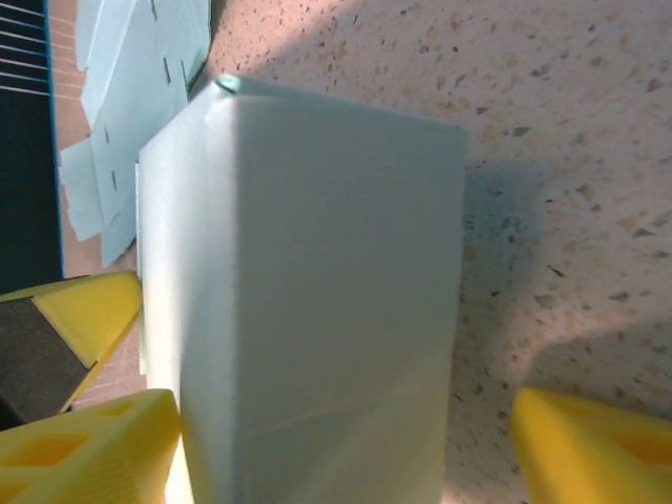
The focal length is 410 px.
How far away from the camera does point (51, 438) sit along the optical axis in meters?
0.071

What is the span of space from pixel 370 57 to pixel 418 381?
0.320ft

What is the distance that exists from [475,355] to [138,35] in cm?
30.0

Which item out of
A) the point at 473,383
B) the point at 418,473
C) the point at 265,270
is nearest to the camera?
the point at 265,270

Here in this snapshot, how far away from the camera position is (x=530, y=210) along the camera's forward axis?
0.093 m

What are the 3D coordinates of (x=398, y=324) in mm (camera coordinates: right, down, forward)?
(11, 13, 77)

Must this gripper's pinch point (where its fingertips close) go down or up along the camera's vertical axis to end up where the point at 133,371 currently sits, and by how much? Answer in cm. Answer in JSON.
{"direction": "down", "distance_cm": 6.3}

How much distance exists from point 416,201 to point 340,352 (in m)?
0.030

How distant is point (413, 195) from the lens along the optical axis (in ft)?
0.242

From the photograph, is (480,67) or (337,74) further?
(337,74)

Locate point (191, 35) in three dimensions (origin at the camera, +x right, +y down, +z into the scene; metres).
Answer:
(-0.077, -0.117, 0.215)

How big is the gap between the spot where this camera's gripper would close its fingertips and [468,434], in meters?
0.040

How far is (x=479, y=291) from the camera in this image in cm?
10.5

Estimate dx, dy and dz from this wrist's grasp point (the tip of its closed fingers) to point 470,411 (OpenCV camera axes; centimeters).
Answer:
(3.4, 0.7, 1.6)

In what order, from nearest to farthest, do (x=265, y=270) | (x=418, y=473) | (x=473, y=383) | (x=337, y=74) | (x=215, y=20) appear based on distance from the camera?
(x=265, y=270), (x=418, y=473), (x=473, y=383), (x=337, y=74), (x=215, y=20)

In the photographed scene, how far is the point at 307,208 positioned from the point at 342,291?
0.015 metres

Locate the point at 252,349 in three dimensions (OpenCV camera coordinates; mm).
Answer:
(-13, 14, 62)

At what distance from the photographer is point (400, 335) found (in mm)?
77

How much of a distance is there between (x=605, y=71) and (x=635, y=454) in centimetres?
7.1

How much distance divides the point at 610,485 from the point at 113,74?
15.35 inches

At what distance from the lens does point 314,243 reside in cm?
6.5

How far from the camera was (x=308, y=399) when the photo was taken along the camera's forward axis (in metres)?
0.068

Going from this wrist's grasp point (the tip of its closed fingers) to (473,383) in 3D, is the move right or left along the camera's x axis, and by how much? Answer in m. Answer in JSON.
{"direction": "right", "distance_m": 0.034}

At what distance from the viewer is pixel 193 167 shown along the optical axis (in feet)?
0.233

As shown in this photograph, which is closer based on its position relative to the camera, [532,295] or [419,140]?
[419,140]

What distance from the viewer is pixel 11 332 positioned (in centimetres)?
15.4

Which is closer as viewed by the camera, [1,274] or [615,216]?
[615,216]
